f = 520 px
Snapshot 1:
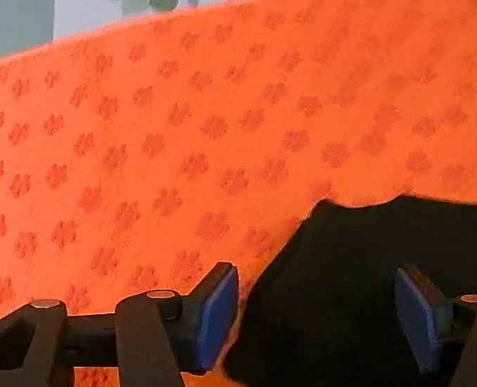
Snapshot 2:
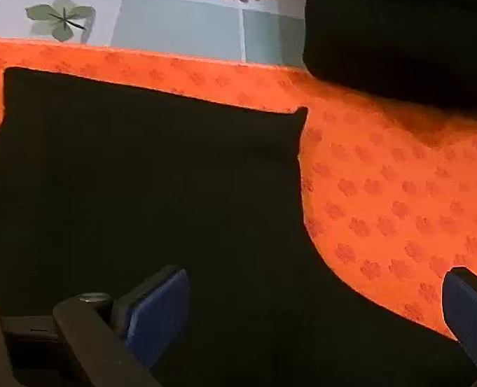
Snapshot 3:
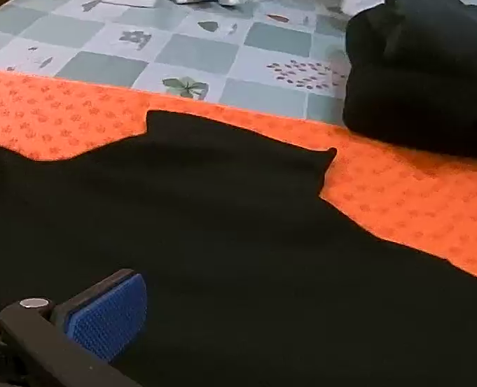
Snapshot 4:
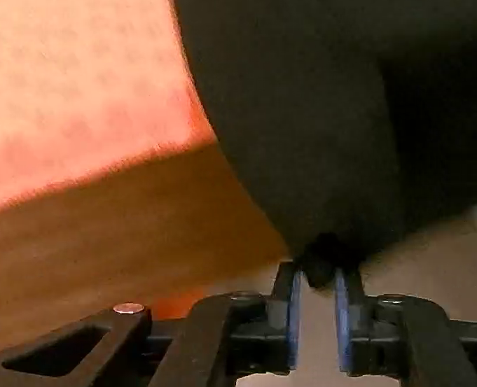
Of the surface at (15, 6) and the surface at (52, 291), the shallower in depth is the surface at (52, 291).
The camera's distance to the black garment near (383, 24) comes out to 8.1 in.
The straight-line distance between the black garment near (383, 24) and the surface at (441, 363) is 6.6 in.
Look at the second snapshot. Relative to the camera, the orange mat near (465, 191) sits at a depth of 13.0 in.
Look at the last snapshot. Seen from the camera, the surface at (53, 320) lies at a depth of 9.4 in.
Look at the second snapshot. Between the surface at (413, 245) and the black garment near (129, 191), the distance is 6.5 in.
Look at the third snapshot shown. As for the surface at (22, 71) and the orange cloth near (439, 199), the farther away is the surface at (22, 71).
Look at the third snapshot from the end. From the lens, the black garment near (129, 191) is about 10.3 in away.
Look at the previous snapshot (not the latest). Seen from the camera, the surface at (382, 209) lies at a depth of 17.9 in.
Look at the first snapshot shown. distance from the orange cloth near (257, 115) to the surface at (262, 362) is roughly 4.3 in
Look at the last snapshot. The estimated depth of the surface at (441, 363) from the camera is 2.9 in.
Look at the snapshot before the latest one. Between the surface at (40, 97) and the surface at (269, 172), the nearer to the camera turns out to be the surface at (269, 172).
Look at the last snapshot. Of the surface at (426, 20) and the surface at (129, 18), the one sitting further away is the surface at (129, 18).
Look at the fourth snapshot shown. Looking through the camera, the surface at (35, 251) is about 8.2 in away.
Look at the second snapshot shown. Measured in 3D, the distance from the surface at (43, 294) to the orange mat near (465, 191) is 10.6 in.
